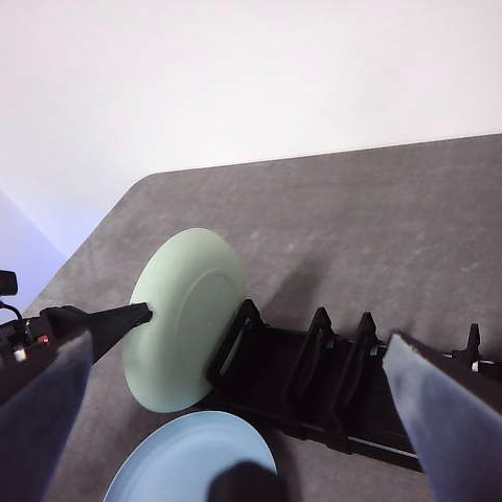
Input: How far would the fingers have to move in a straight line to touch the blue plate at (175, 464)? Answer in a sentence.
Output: Distance from the claw tips to the blue plate is estimated at 0.445 m.
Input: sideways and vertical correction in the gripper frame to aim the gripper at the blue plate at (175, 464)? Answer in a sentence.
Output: The in-plane displacement from the gripper axis to the blue plate at (175, 464) amounts to 0.071 m left and 0.336 m down.
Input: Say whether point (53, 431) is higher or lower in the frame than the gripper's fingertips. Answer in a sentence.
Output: In the frame, point (53, 431) appears lower than the gripper's fingertips.
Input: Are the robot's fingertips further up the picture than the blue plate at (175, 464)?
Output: Yes.
